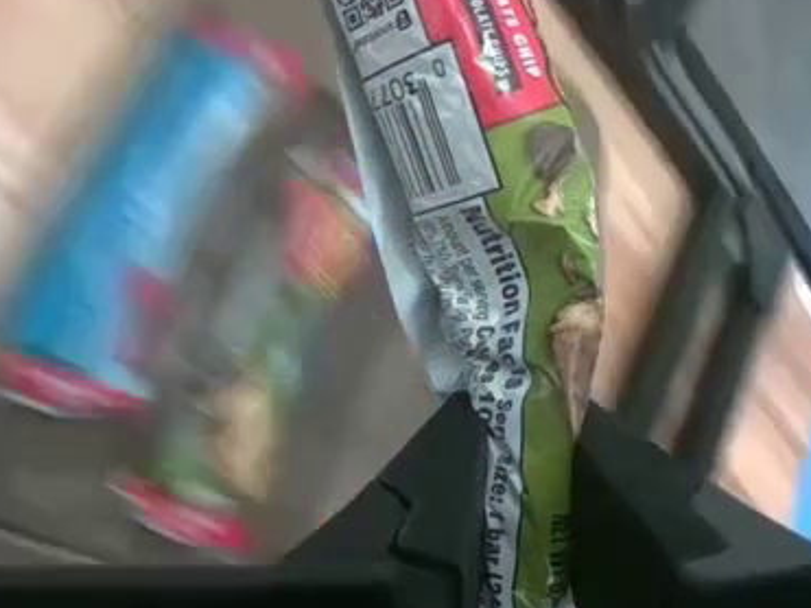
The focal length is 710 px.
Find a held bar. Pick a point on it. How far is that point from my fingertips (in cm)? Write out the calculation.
Where the fingertips would meet: at (513, 420), depth ≈ 10.9 cm
Held bar: at (475, 206), depth ≈ 9.4 cm
Forward = object depth - fingertip depth = 9.4 - 10.9 = -1.5 cm
Right of the fingertips ≈ -0.6 cm
Down from the fingertips ≈ -3.1 cm
Distance = √(forward² + right² + down²) = √((-1.5)² + (-0.6)² + (-3.1)²) = 3.5 cm
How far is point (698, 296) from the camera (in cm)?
38.6
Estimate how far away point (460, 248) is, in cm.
9.6
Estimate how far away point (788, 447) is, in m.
0.452
